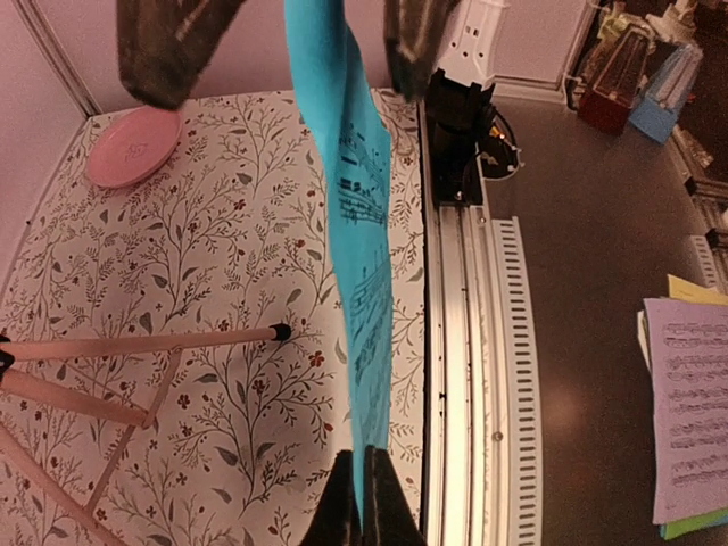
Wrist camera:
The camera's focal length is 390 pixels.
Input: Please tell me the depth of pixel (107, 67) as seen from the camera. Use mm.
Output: 613
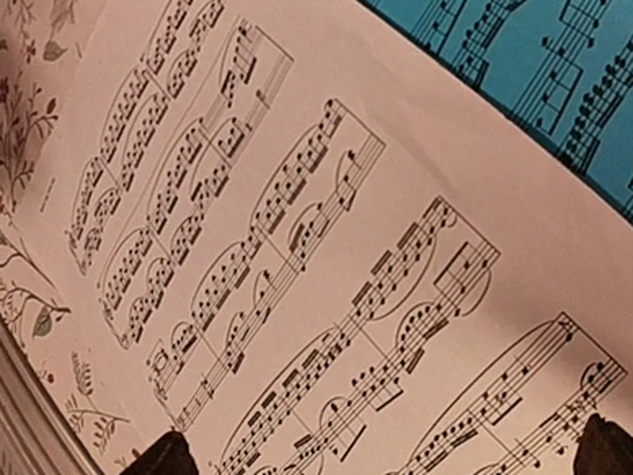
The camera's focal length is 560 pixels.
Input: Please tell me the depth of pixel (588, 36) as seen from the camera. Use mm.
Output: 123
